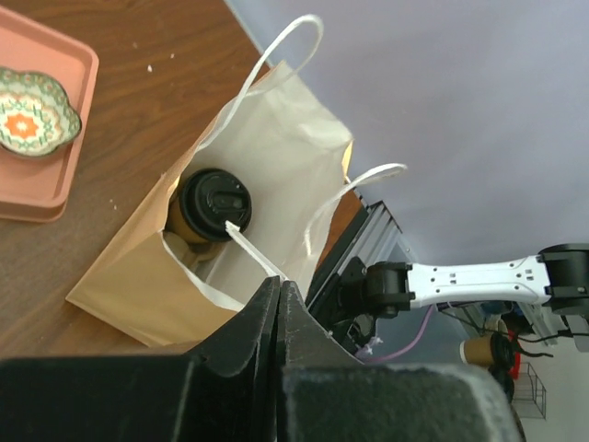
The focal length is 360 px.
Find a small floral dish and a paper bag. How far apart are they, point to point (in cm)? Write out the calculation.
Small floral dish: pixel (40, 122), depth: about 39.7 cm
Paper bag: pixel (272, 137), depth: about 39.4 cm
Offset across the image: about 26.2 cm
Depth offset = 39.7 - 39.4 = 0.3 cm
Straight-line distance = sqrt(offset across the image^2 + depth offset^2) = sqrt(26.2^2 + 0.3^2) = 26.2 cm
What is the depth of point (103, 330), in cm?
40.3
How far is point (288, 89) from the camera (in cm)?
34.6
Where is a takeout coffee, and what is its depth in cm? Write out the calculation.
Pixel: (212, 198)
Edge pixels: (208, 168), (208, 241)
Span in pixels = 241 - 168 = 73 px
True span: about 8.4 cm
Depth = focal length * true span / span in pixels = 360 * 8.4 / 73 = 41.4 cm
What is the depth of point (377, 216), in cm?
85.6
